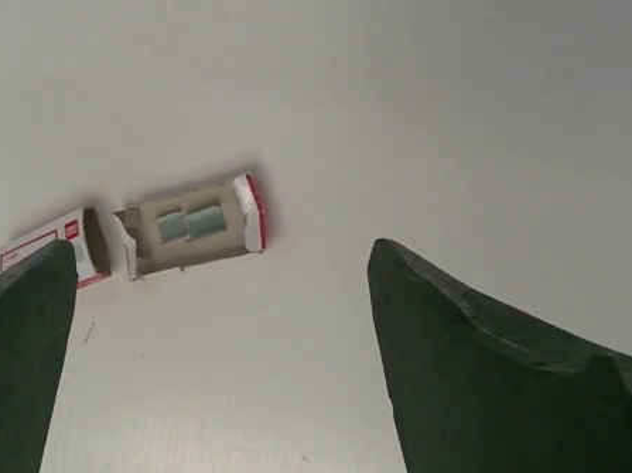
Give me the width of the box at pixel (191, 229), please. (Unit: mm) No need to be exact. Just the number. 36
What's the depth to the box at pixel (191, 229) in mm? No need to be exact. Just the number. 303
